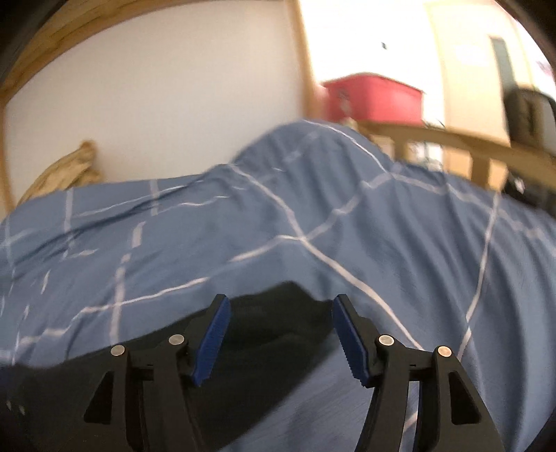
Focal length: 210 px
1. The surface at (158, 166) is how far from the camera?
81.6 centimetres.
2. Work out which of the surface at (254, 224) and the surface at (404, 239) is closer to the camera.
The surface at (404, 239).
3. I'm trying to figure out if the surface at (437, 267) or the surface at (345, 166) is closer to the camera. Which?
The surface at (437, 267).
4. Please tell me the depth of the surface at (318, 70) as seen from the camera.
84.5 centimetres.
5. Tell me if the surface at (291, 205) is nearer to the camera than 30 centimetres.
No.
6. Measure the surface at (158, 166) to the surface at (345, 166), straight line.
79.4 centimetres.
